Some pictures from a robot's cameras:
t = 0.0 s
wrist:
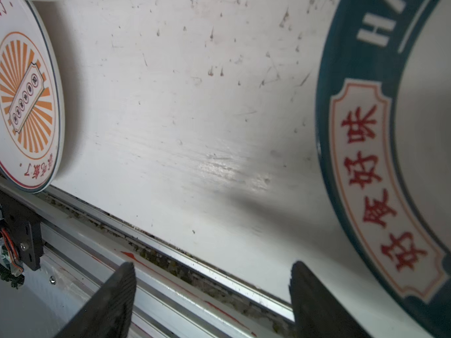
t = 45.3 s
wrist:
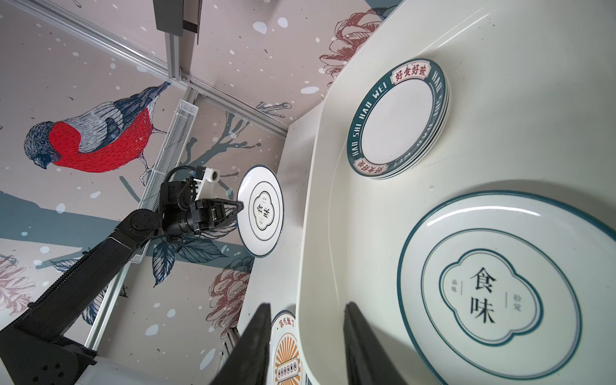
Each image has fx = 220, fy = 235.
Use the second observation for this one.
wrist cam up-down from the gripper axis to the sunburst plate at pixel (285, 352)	39.0 centimetres down
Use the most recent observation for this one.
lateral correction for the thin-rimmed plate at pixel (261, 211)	9.3 centimetres to the left
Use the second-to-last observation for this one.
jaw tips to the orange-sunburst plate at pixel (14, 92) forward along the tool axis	15.7 centimetres
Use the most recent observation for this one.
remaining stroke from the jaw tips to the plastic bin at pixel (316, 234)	22.7 centimetres
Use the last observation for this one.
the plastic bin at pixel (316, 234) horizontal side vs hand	Right
